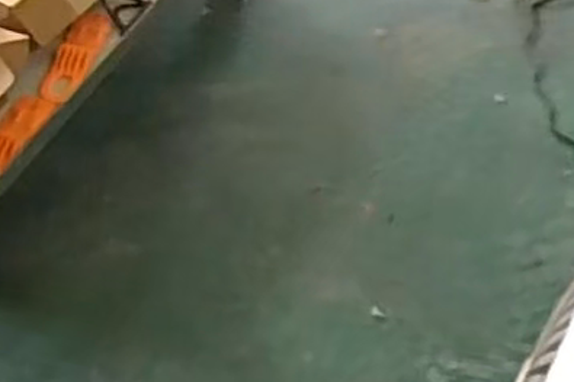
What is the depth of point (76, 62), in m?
1.645
